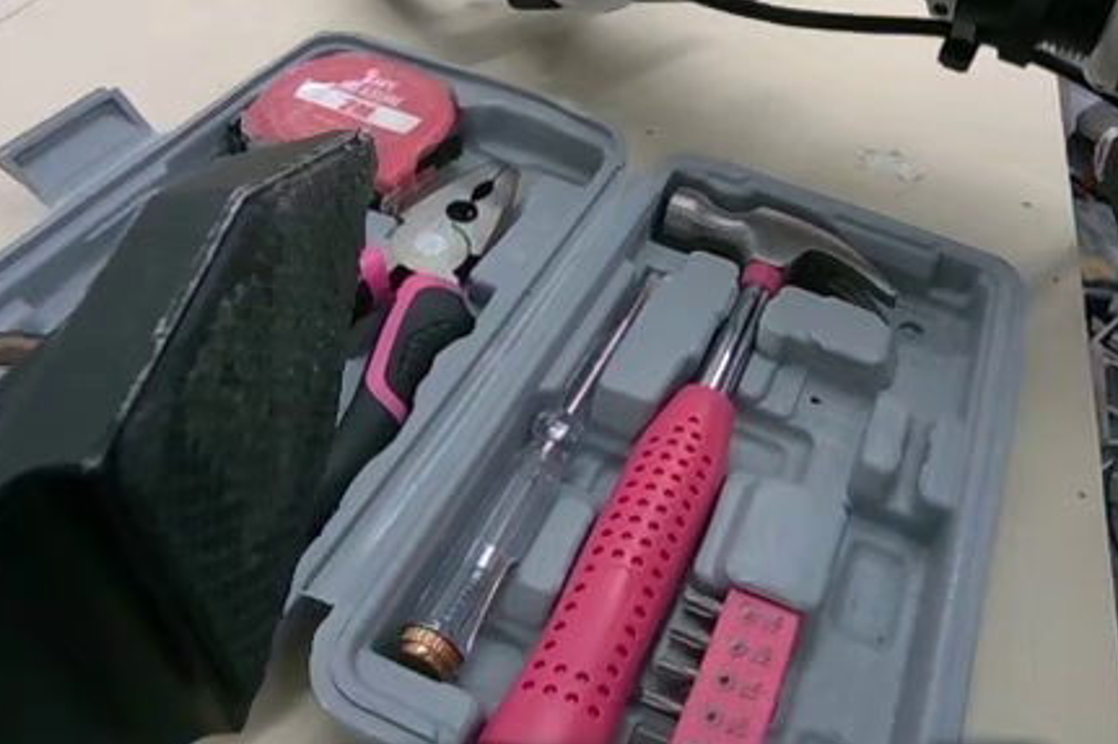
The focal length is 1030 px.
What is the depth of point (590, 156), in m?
0.336
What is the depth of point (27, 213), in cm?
29.9
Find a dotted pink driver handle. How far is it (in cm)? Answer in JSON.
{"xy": [564, 706], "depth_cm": 18.5}
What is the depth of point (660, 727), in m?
0.194
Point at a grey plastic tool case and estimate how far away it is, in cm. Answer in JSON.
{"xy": [857, 506], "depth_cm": 24.4}
